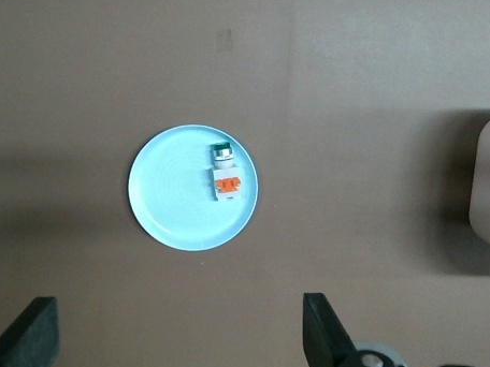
Input: Does the end effector need a leftward or rightward shift to align with the blue plate near (175, 204)?
Output: left
Input: i need the depth for the blue plate near (175, 204)
Report lengths in millimeters.
Output: about 609mm
